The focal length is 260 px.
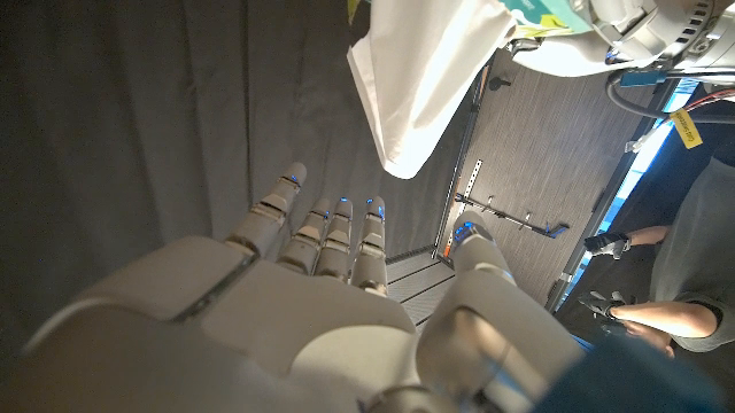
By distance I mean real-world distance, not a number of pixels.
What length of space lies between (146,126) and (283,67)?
25.5 centimetres

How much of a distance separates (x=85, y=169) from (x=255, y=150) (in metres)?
0.250

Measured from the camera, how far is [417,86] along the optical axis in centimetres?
12.9

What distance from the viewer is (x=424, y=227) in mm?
1033

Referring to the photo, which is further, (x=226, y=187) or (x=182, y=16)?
(x=226, y=187)

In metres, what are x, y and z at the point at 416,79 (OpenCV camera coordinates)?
(0.022, -0.062, 0.128)

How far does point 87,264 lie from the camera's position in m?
0.440

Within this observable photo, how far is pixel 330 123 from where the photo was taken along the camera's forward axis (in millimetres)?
620

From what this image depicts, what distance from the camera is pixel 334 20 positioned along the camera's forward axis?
1.769 ft

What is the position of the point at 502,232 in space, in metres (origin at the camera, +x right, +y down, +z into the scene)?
(0.974, 0.115, 1.916)

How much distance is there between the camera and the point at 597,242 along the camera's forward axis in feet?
3.941

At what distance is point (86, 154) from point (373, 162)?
22.34 inches

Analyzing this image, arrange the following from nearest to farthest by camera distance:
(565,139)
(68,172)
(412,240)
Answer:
1. (68,172)
2. (412,240)
3. (565,139)

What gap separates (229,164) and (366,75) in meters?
0.456

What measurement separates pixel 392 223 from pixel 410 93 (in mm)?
773

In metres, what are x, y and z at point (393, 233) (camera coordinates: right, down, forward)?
(0.078, 0.059, 0.923)

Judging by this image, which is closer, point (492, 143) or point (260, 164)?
point (260, 164)

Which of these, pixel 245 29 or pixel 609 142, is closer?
pixel 245 29

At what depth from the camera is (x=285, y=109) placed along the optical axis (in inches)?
21.48

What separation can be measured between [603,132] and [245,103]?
6.179ft

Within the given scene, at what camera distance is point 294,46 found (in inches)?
20.12

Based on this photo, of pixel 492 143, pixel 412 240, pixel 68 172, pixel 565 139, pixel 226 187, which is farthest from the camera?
pixel 492 143

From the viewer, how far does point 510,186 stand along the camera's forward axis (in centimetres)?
185.1
